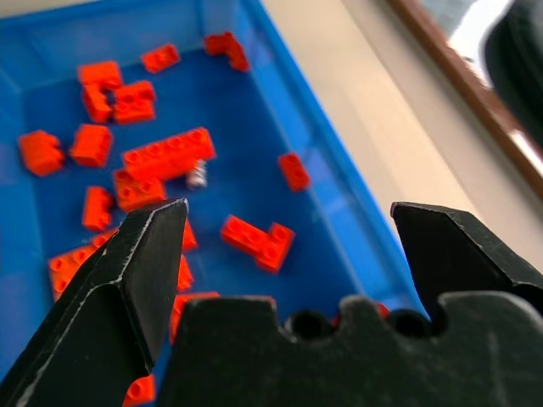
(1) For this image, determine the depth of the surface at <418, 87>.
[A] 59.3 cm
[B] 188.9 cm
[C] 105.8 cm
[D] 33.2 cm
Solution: [D] 33.2 cm
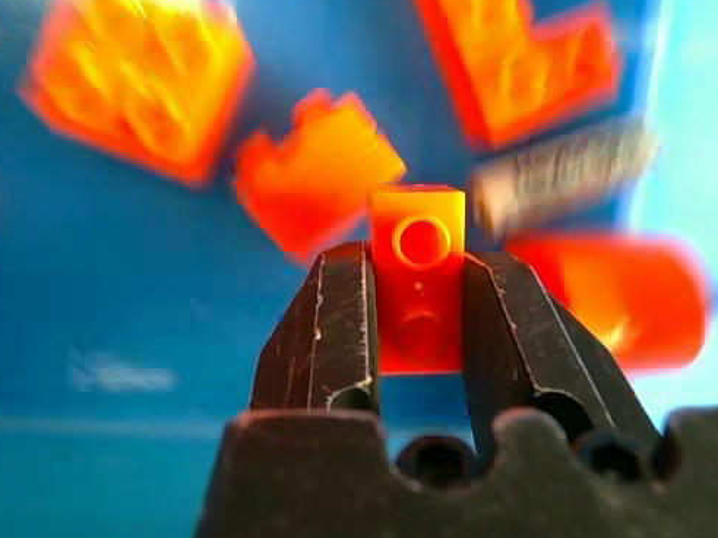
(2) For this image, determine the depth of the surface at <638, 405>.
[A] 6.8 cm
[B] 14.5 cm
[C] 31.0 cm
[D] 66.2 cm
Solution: [A] 6.8 cm
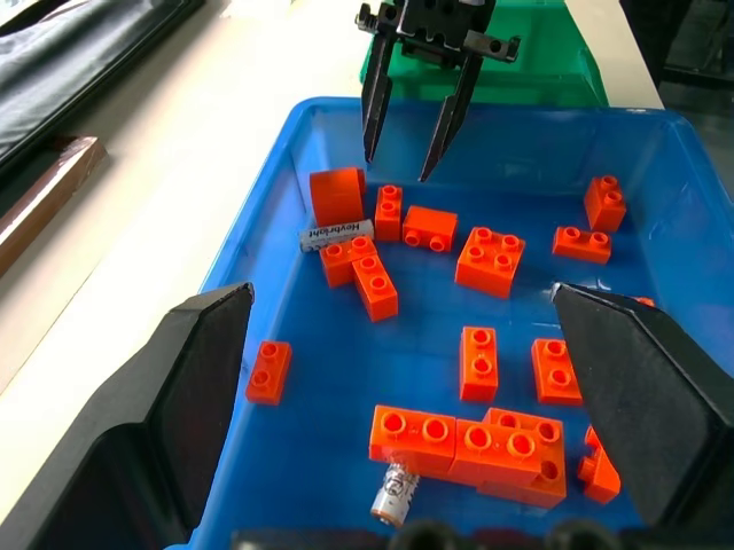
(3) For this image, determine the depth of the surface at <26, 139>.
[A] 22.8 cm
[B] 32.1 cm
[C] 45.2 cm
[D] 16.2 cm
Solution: [B] 32.1 cm
